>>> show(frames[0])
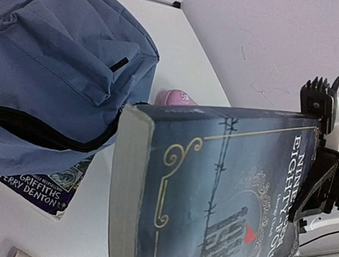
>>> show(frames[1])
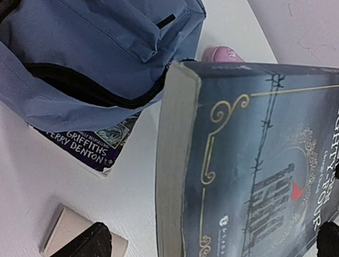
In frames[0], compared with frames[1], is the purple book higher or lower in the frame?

lower

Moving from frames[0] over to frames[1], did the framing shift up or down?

down

